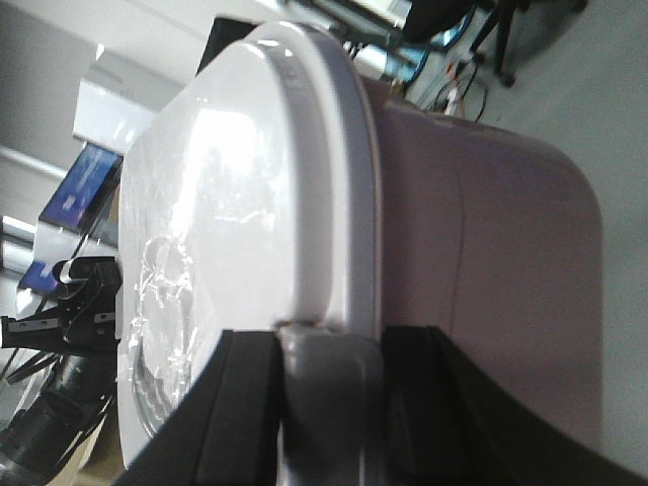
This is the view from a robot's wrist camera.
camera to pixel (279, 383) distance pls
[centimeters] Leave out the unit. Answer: 9.6
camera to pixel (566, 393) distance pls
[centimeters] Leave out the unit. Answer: 16.2
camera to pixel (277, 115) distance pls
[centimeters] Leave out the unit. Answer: 13.0
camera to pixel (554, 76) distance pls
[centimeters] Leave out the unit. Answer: 166.1
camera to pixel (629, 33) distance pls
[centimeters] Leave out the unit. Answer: 138.5
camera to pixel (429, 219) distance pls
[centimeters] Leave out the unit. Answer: 13.7
